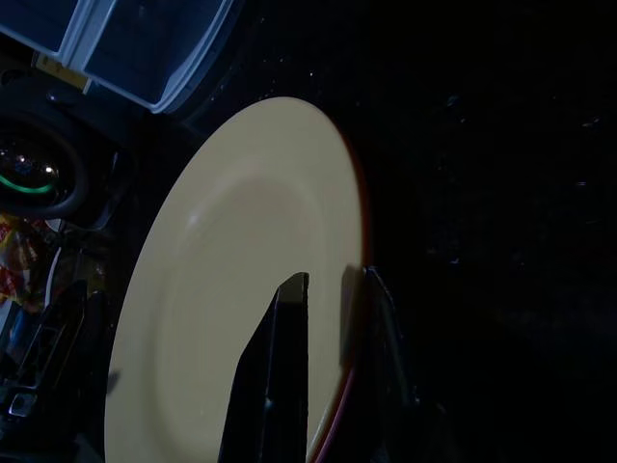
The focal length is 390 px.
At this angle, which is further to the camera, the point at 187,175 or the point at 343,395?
the point at 187,175

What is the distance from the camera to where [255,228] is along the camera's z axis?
0.20 metres

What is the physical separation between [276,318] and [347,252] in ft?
0.15

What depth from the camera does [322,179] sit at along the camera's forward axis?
153 millimetres

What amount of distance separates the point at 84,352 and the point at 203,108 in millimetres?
236

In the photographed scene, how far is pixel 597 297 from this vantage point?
0.10m

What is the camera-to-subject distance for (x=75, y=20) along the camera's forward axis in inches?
13.93

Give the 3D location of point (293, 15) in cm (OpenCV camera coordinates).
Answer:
(-1.0, -15.1, 28.4)

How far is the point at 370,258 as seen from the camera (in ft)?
0.38

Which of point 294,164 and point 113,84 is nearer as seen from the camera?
point 294,164

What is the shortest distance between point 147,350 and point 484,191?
0.21m

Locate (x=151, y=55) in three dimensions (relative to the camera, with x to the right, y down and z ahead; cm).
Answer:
(-17.2, -18.6, 43.1)

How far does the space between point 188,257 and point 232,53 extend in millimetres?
217

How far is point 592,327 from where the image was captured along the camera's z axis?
9.7 cm

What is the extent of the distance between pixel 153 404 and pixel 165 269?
8.3 centimetres

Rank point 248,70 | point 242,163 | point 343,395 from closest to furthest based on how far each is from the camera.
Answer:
point 343,395 → point 242,163 → point 248,70

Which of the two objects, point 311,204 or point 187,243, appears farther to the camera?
point 187,243

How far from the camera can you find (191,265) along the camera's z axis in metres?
0.24

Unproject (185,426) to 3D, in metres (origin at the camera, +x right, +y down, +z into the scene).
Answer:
(-0.059, 0.099, 0.188)

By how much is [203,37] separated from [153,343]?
0.31 meters

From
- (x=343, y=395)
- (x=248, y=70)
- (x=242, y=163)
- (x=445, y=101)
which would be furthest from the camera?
(x=248, y=70)

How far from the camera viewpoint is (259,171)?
0.21 metres

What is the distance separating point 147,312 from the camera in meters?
0.25
